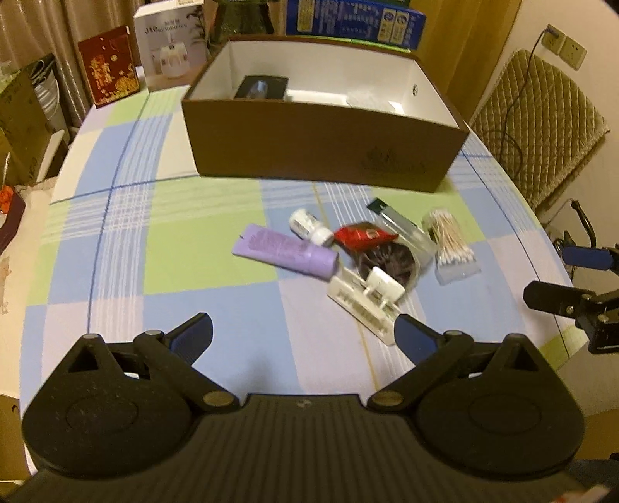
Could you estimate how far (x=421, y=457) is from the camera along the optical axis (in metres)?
0.041

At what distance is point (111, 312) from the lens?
10.15 inches

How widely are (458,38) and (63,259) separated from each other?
1.127 m

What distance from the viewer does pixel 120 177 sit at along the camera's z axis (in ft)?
1.180

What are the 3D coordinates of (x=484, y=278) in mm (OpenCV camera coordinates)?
(235, 41, 319)

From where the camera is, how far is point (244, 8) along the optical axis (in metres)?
0.385

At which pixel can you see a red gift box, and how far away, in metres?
(109, 65), 0.383 metres

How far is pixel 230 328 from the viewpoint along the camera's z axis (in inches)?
10.52

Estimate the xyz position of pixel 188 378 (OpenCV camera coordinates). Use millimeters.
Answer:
(-31, 35, 68)

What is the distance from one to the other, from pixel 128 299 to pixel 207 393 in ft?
0.877

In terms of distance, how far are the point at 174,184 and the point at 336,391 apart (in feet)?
1.059

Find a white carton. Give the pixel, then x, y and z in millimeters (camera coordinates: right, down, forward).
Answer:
[170, 44], at (-254, -385, 406)

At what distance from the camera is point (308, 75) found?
468mm

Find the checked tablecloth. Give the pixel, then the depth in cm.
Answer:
(115, 216), 32.5 cm

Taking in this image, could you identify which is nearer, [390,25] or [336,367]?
[336,367]

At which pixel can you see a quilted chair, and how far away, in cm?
(537, 128), 62.5 cm

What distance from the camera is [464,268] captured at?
316 mm

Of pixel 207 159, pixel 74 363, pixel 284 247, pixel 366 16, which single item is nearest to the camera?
pixel 74 363

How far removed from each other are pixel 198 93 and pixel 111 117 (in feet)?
0.920

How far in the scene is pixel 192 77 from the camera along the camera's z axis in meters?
0.488

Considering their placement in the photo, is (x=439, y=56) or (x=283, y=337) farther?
(x=439, y=56)
